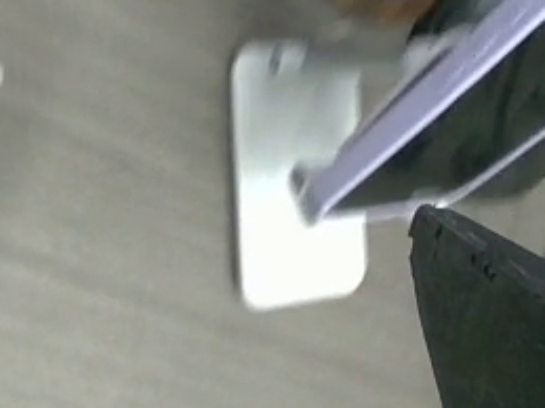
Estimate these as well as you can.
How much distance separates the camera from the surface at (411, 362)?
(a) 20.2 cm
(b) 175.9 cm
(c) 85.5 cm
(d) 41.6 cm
d
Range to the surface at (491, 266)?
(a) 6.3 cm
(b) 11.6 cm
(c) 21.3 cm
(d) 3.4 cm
b
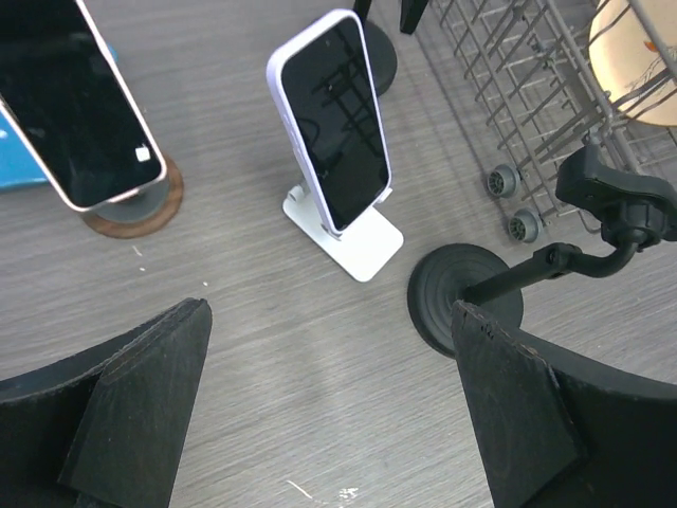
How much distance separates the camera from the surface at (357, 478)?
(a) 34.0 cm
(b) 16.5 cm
a
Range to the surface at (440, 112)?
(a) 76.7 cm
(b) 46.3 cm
b
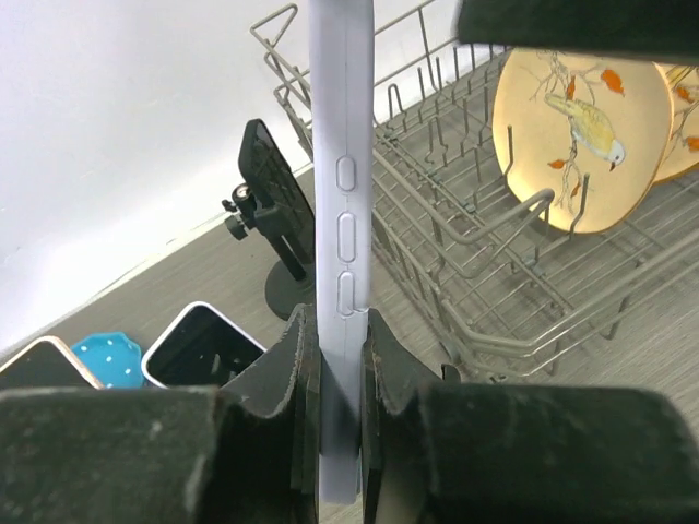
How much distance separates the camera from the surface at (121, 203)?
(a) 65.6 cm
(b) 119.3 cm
a
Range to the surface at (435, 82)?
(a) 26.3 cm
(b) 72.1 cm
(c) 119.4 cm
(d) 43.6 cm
b
